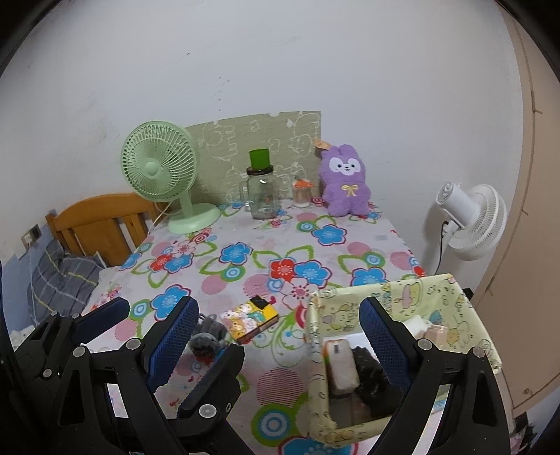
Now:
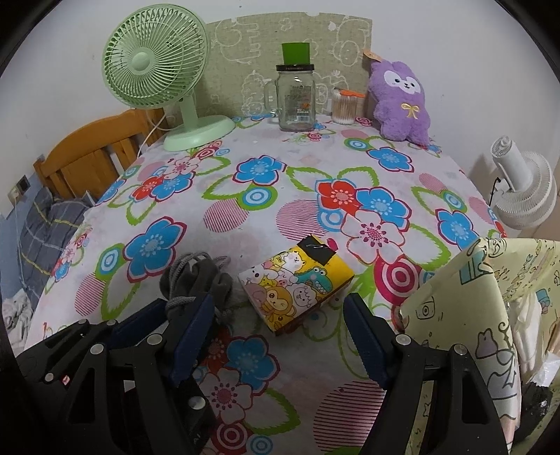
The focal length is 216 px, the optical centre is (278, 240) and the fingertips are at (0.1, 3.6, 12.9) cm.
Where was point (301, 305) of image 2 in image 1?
[249, 327]
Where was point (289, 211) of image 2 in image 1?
[251, 281]
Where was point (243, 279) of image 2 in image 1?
[221, 316]
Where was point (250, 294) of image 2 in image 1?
[224, 323]
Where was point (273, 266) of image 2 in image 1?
[236, 310]
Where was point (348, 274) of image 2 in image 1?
[274, 314]
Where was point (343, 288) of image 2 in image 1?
[273, 321]
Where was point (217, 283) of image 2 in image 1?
[213, 326]
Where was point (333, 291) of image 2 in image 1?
[266, 322]
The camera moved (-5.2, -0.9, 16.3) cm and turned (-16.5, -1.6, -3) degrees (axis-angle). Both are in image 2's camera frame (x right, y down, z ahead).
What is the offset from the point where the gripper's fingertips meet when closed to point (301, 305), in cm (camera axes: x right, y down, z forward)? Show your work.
In image 1: (249, 327)
Lens distortion: too large to triangulate
Depth ≈ 14.0 cm
Right of the camera ≈ 1.6 cm
Down from the camera ≈ 4.4 cm
Offset = (right, down, depth) - fingertips = (1.6, 4.4, 14.0) - (0.1, 3.6, 12.9) = (1.5, 0.8, 1.1) cm
Would the fingertips close on that exact spot? maybe
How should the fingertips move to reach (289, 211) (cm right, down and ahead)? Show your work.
In image 1: (251, 281)
Lens distortion: small
With the camera's turn undone = (251, 281) rotated by (16.5, 1.6, 3) degrees = (257, 217)
Disparity in x = 257 - 289 = -32 px
Pixels from centre = 257 - 278 = -21 px
Depth = (focal length × move right - pixels from centre × move ahead) / disparity = (216 × (-5.2) - (-21) × 16.3) / (-32) = (-1123.2 - (-342.3)) / (-32) = -780.9 / (-32) = 24.4 cm
Right of the camera = (x - centre x) × depth / focal length = (289 - 278) × 24.4 / 216 = 1.2 cm
Down from the camera = (y - centre y) × depth / focal length = (211 - 240) × 24.4 / 216 = -3.3 cm
Offset = (right, down, depth) - fingertips = (1.2, -3.3, 24.4) - (0.1, 3.6, 12.9) = (1.1, -6.9, 11.5) cm
Would the fingertips close on that exact spot? no
